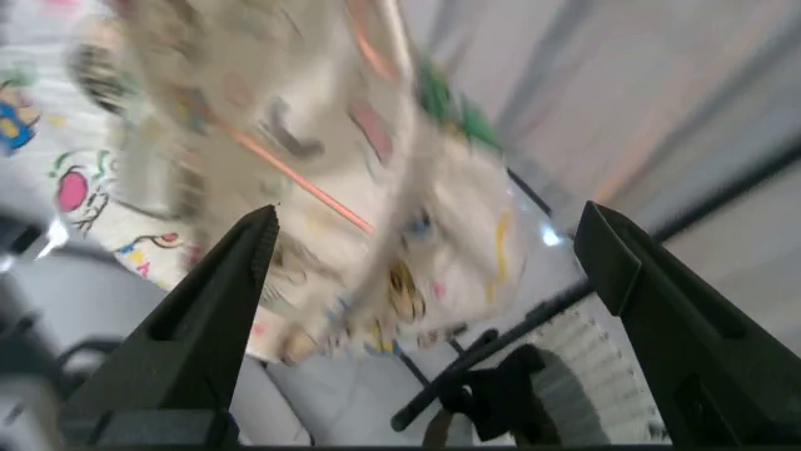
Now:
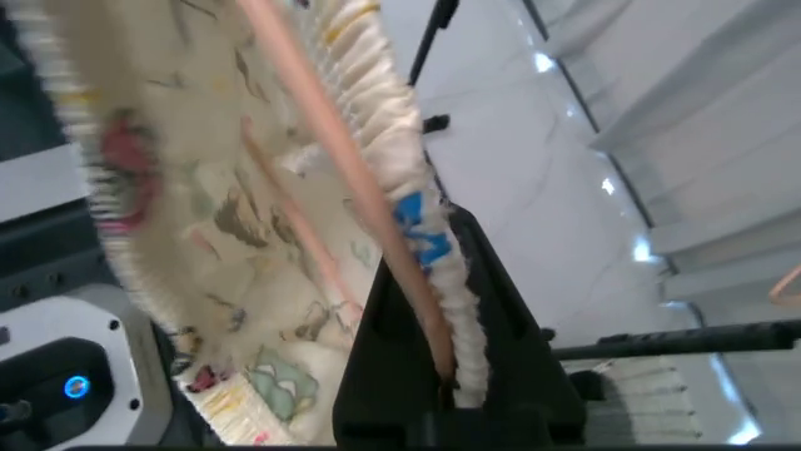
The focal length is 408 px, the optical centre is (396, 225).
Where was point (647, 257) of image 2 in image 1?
[556, 240]
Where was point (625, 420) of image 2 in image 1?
[576, 385]
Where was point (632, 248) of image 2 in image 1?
[541, 237]
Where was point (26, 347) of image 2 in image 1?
out of view
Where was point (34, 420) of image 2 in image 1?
out of view
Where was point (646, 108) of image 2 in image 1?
[510, 114]
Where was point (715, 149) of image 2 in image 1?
[573, 133]
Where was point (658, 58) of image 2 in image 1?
[505, 71]
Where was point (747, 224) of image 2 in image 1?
[617, 186]
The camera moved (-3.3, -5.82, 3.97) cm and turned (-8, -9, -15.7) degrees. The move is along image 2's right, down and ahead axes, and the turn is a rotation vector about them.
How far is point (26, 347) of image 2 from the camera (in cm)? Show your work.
In image 1: out of view, so can't triangulate
Depth ≈ 30.9 cm
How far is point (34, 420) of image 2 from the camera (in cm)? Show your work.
In image 1: out of view, so can't triangulate
Depth ≈ 31.1 cm
